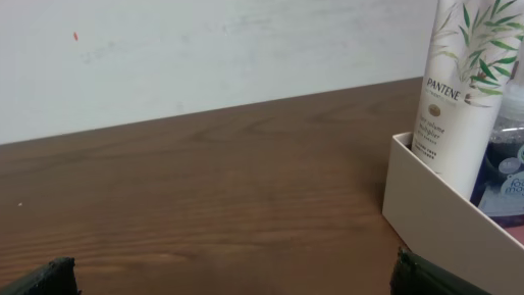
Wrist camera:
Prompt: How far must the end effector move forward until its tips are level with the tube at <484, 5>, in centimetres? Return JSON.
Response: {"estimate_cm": 15}

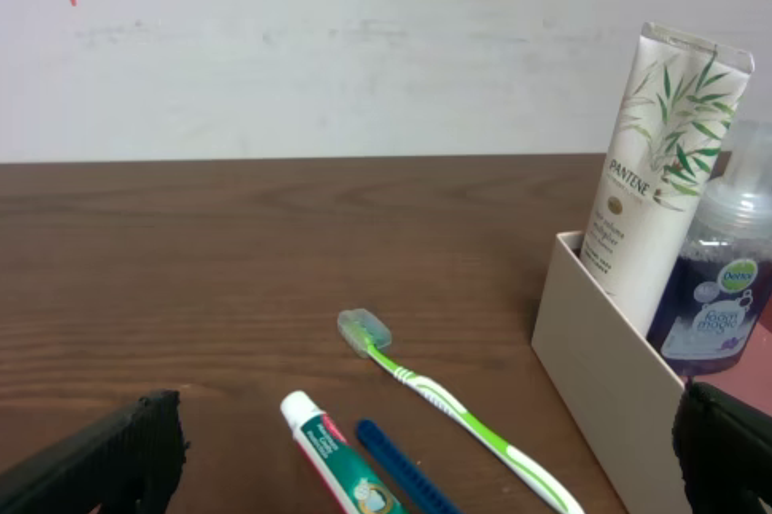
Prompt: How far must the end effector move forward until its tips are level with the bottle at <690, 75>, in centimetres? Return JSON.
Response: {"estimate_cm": 16}

